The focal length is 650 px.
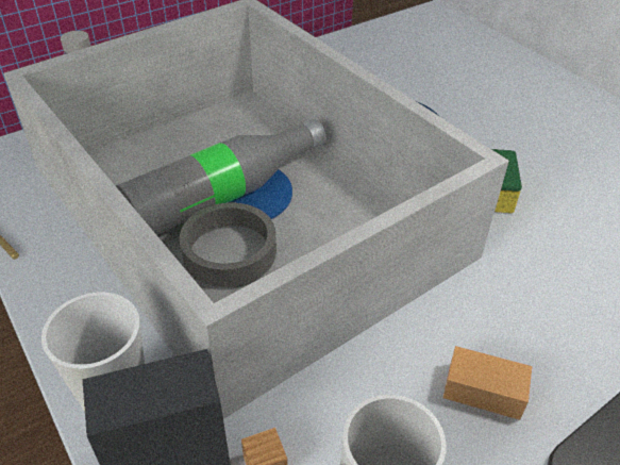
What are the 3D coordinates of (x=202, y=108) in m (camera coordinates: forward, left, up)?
(0.822, 0.135, 0.157)

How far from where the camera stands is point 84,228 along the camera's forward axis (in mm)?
655

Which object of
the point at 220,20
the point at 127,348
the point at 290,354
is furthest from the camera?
the point at 220,20

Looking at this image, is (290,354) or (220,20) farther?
(220,20)

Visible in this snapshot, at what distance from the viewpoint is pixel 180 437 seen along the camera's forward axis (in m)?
0.43

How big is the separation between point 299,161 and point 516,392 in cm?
36.3

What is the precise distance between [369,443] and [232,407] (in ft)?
0.37

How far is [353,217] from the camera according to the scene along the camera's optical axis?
0.68 metres

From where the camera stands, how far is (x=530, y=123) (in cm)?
81.3

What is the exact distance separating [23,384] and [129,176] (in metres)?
0.74

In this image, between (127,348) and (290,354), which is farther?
(290,354)

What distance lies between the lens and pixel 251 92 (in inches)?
33.64

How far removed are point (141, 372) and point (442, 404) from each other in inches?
9.57

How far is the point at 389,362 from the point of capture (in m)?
0.56

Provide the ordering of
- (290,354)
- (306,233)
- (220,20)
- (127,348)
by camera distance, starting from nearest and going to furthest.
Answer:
(127,348) < (290,354) < (306,233) < (220,20)

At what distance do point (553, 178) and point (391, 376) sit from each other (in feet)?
1.10

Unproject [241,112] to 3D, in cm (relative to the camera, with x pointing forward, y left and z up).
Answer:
(82.0, 8.6, 15.1)

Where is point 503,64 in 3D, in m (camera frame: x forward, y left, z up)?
(0.918, -0.271, 0.235)

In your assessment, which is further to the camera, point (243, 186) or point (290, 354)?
point (243, 186)

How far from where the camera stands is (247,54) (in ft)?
2.69

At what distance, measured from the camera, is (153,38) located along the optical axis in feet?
2.38

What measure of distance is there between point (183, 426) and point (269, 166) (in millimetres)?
324

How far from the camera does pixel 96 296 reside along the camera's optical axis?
467 mm
